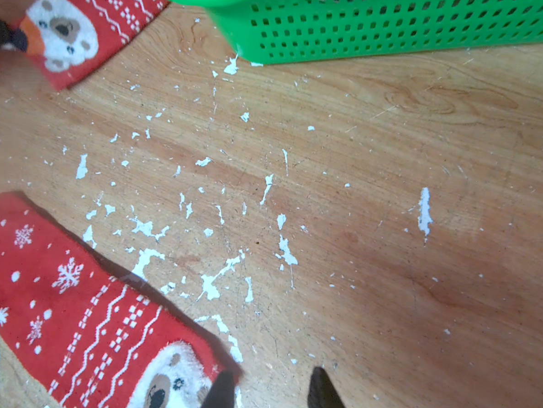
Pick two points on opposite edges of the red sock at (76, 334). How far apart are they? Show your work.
Real span ≈ 8.1 cm
Opposite edges: (39, 381), (120, 280)
Span in the image = √((120 - 39)² + (381 - 280)²) = 129 px
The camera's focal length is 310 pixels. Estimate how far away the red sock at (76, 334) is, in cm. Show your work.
Distance = focal length · real span / span in the image = 310 · 8.1 / 129 = 19.5 cm
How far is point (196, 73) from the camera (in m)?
0.247
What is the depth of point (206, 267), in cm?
20.7
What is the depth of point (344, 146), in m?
0.212
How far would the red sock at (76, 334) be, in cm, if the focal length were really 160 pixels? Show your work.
Distance = focal length · real span / span in the image = 160 · 8.1 / 129 = 10.0 cm
